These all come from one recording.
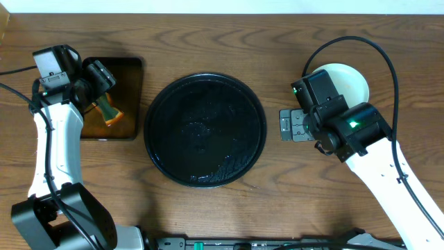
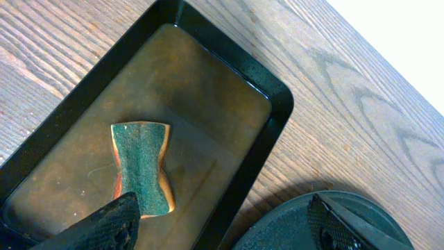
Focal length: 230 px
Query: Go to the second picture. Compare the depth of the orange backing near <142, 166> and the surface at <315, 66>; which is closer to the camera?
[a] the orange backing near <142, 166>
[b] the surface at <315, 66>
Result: a
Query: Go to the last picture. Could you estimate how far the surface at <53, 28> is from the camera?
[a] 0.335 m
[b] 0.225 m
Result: b
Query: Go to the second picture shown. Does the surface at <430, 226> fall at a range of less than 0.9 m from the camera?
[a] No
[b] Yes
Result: b
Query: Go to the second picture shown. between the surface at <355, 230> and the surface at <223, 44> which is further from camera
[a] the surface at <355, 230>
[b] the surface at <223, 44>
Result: b
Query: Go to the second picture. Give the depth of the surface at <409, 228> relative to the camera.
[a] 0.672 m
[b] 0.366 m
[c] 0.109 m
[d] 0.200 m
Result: b
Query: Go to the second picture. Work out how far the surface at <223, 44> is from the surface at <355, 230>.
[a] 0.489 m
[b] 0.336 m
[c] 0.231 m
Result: c
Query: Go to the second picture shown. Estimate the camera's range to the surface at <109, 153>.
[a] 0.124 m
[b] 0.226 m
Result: b
